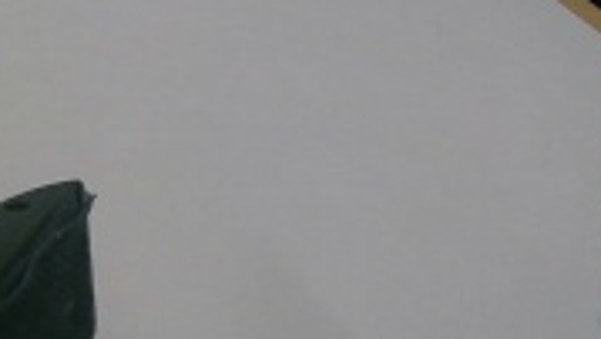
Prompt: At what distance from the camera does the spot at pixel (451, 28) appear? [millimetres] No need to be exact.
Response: Maybe 357 mm.

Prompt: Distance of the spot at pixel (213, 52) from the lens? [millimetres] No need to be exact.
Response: Close to 267 mm.

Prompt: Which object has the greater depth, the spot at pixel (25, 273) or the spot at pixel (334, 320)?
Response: The farther one is the spot at pixel (334, 320).

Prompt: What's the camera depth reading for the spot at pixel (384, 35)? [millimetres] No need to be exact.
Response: The spot at pixel (384, 35) sits about 326 mm away.

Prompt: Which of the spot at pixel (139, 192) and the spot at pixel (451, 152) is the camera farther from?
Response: The spot at pixel (451, 152) is further.

